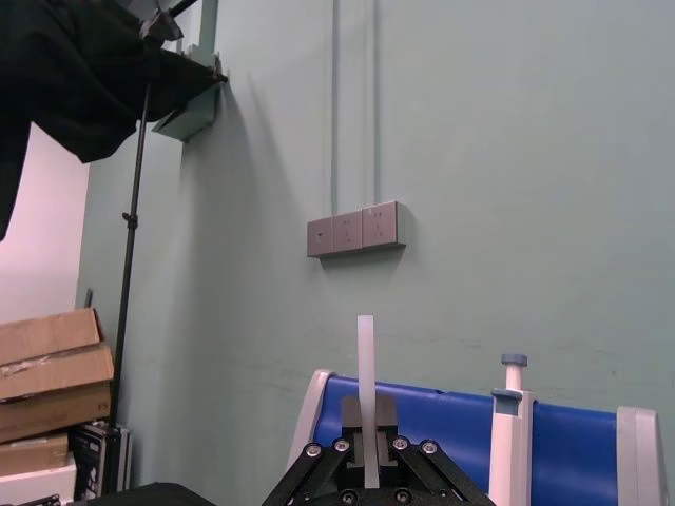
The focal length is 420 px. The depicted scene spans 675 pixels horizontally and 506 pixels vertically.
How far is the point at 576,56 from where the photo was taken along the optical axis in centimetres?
68.6

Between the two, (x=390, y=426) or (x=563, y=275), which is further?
(x=563, y=275)

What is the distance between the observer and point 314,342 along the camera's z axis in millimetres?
1017

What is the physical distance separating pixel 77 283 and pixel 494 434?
272.3 cm

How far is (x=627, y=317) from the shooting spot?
596mm

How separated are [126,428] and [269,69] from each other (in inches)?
59.70

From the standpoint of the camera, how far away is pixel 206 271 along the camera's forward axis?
55.51 inches

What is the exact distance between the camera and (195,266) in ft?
4.809

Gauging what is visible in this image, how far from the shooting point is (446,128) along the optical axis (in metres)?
0.836

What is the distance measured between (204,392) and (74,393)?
27.59 inches

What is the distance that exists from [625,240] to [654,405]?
23.2 cm

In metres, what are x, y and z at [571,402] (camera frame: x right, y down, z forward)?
(0.351, 0.218, 0.630)

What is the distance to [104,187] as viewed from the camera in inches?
90.78

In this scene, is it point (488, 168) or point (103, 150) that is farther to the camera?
point (103, 150)

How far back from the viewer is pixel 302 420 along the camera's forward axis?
0.425m

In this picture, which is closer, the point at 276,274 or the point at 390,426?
the point at 390,426

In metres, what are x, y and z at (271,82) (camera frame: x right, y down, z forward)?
(-0.217, -0.547, 1.277)
